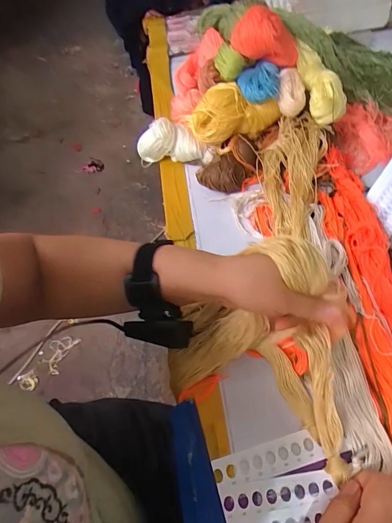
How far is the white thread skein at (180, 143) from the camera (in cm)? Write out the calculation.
Edges: (136, 148), (214, 149)
Physical span: about 12.8 cm
Span in the image = sqrt((214 - 136)^2 + (149 - 148)^2) = 78 px
Focal length: about 350 px
Distance from the camera = focal length * physical span / span in the image = 350 * 12.8 / 78 = 57.4 cm
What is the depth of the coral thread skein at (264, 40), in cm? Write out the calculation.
Edges: (230, 40), (295, 40)
Physical span: about 9.3 cm
Span in the image = 295 - 230 = 65 px
Distance from the camera = focal length * physical span / span in the image = 350 * 9.3 / 65 = 50.1 cm
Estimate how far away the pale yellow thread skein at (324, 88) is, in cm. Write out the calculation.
Edges: (300, 40), (325, 126)
Physical span: about 13.4 cm
Span in the image = sqrt((325 - 300)^2 + (126 - 40)^2) = 90 px
Distance from the camera = focal length * physical span / span in the image = 350 * 13.4 / 90 = 52.1 cm
